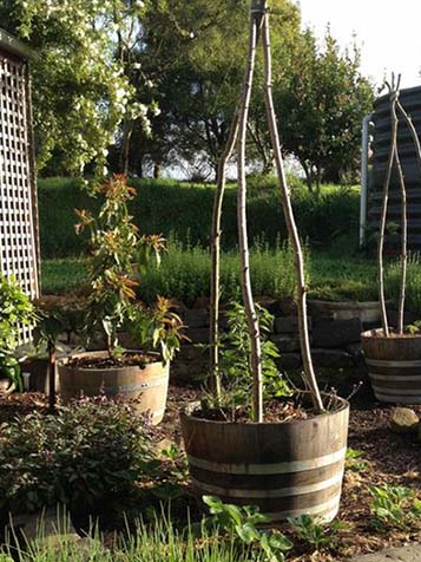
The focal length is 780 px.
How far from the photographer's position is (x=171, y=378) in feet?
19.9

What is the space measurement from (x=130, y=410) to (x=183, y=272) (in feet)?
9.31

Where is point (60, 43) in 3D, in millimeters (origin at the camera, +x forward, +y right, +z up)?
(8222, -1553, 2463)

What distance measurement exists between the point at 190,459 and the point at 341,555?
0.68 metres

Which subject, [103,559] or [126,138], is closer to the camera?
[103,559]

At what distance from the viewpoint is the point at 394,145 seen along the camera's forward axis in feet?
17.6

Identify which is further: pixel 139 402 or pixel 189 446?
pixel 139 402

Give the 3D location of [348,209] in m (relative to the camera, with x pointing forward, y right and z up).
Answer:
(13.14, 2.33, 1.20)

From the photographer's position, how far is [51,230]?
1513 cm

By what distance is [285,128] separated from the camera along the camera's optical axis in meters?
16.3

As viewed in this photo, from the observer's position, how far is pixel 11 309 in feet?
14.0

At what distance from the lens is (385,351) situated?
5.07m

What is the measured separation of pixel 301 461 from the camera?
2.81 meters

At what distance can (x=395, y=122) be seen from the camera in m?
5.40

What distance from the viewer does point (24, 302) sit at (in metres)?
4.33

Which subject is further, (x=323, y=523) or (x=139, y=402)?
(x=139, y=402)

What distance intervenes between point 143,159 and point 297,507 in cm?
2649

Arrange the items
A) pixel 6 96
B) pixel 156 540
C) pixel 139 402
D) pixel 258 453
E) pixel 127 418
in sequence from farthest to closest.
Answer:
pixel 6 96
pixel 139 402
pixel 127 418
pixel 258 453
pixel 156 540

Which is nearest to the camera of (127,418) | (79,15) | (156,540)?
(156,540)

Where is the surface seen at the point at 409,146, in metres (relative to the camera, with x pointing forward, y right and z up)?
(9.09, 2.33, 1.56)

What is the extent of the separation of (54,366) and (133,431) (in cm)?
144

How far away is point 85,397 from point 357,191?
39.0 ft

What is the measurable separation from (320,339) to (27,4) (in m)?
4.41
